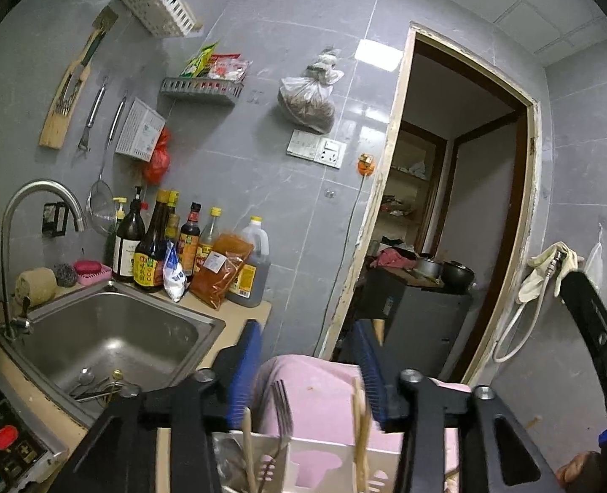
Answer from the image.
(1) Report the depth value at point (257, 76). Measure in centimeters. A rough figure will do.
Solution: 73 cm
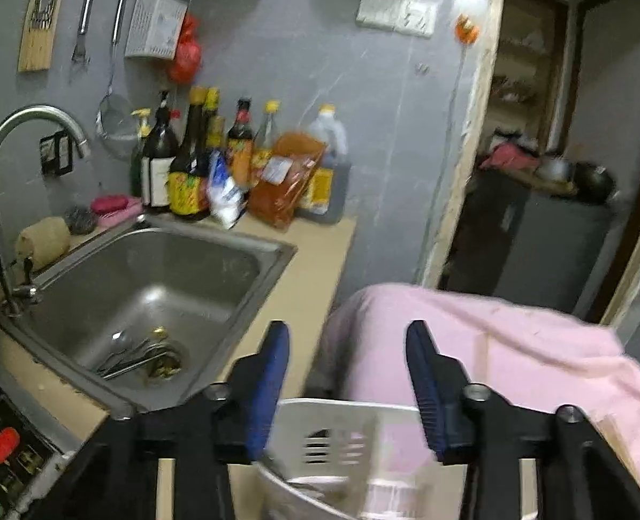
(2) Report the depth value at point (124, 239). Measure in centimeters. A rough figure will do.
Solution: 56 cm
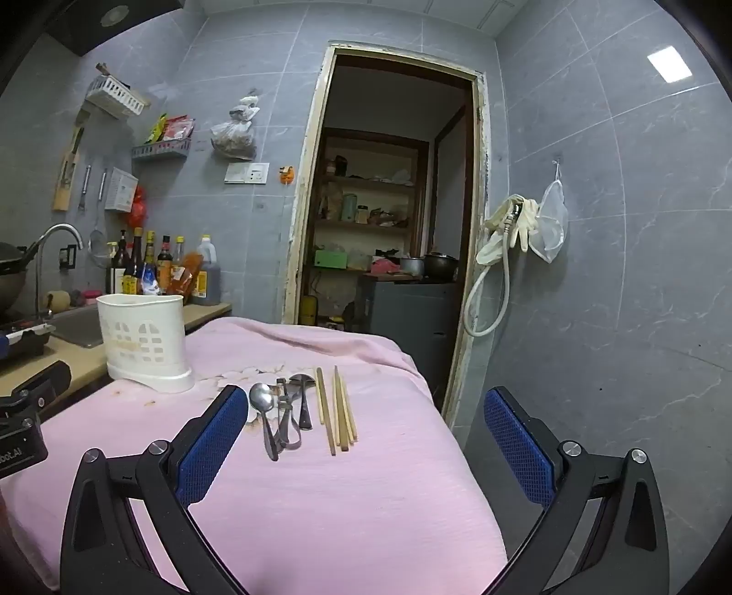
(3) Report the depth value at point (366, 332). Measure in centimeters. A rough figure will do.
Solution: 150 cm
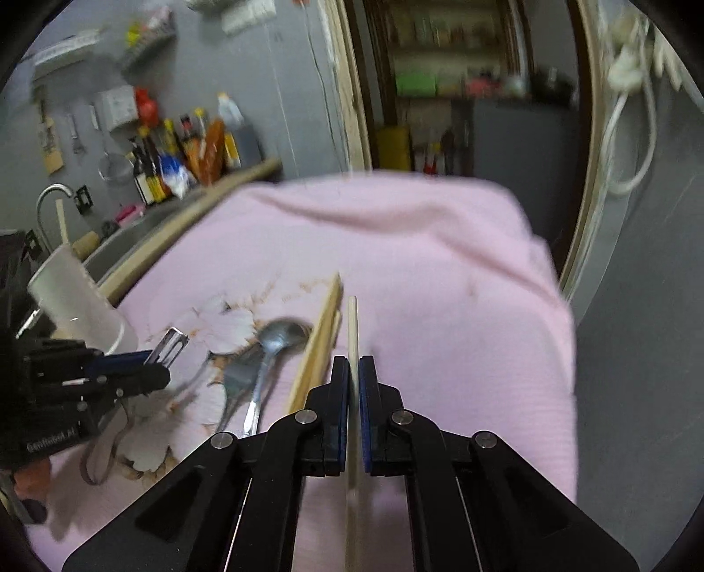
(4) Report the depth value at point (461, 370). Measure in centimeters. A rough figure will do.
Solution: 15 cm
